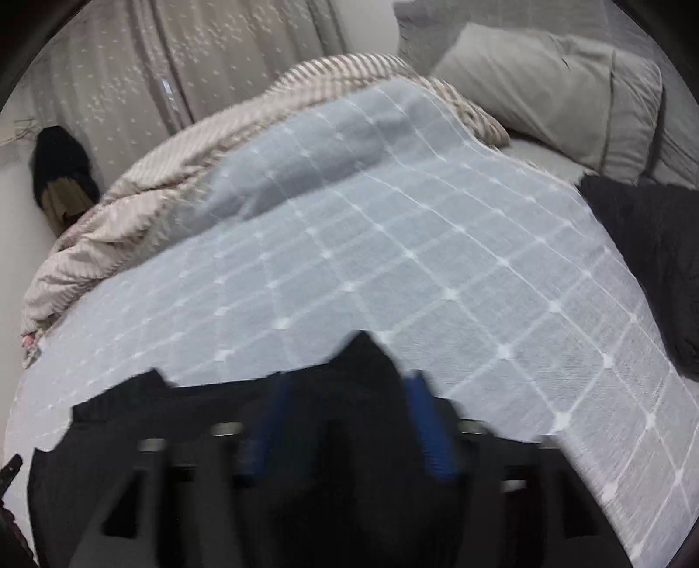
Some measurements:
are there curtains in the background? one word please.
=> yes
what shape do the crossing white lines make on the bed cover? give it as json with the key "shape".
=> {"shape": "diamond"}
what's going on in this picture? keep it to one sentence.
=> a gripper is held over a bed with a pale grid-patterned cover, with dark cloth in front of it, a striped blanket bunched along the far side and pillows at the top right.
Which is nearer in depth, the pale blue bedspread at column 437, row 262 or pixel column 315, row 91?
=> The pale blue bedspread at column 437, row 262.
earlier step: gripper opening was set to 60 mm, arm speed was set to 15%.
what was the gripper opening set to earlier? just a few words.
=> it was 60 mm
